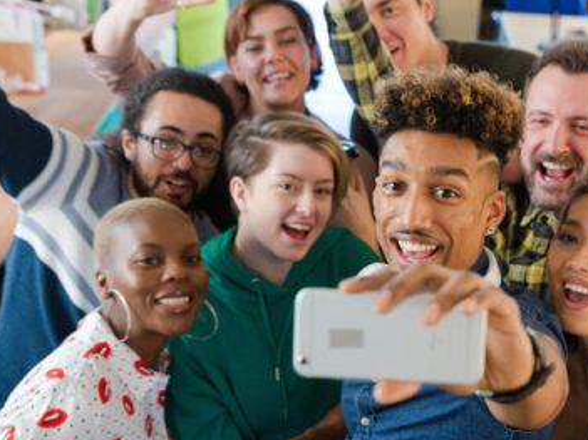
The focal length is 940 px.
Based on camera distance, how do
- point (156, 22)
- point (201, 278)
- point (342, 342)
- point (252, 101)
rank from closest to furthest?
1. point (342, 342)
2. point (201, 278)
3. point (252, 101)
4. point (156, 22)

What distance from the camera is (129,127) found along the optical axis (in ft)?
7.17

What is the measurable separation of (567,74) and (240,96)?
0.87 m

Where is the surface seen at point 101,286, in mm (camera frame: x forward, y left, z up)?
(1681, 337, -118)

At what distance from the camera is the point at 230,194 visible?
2.13 meters

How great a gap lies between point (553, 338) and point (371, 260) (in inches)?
24.4

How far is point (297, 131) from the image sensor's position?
185 cm

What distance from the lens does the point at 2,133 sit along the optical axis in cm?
199

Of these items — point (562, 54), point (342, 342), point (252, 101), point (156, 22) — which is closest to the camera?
point (342, 342)

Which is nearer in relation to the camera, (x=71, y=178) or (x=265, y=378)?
(x=265, y=378)

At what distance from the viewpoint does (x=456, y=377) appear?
3.24ft

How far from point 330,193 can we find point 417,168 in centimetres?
41

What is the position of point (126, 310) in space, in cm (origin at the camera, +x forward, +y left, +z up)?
(163, 28, -15)

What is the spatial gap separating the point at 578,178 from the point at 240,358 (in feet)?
2.34

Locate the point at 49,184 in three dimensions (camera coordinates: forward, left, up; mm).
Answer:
(2048, 520, 75)

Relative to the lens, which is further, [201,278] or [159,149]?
[159,149]

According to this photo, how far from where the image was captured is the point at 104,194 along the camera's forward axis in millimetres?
2089

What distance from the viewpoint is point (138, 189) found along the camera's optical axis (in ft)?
7.01

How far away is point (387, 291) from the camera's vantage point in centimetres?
99

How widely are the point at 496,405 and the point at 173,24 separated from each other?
4.03 m

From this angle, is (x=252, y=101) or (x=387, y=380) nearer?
(x=387, y=380)

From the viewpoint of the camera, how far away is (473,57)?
9.37 feet

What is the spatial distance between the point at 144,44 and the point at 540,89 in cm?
267
